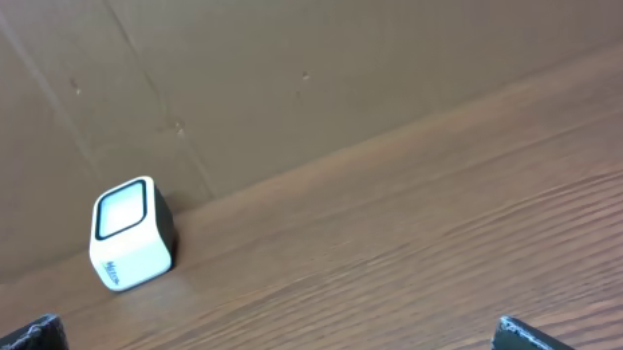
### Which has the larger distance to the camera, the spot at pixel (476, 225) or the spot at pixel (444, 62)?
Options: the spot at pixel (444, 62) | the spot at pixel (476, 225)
the spot at pixel (444, 62)

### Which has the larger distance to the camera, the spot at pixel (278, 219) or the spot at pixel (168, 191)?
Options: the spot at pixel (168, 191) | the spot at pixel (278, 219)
the spot at pixel (168, 191)

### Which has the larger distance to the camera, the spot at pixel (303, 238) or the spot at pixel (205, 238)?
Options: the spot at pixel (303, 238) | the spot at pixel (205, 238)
the spot at pixel (205, 238)

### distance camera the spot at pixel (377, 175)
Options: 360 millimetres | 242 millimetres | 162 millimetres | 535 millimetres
535 millimetres

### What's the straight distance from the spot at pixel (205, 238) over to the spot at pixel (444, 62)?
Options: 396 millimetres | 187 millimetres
396 millimetres

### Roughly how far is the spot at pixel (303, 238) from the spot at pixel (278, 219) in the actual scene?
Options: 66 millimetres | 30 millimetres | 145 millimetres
66 millimetres

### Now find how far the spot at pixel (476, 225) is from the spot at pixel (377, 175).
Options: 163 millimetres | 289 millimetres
163 millimetres

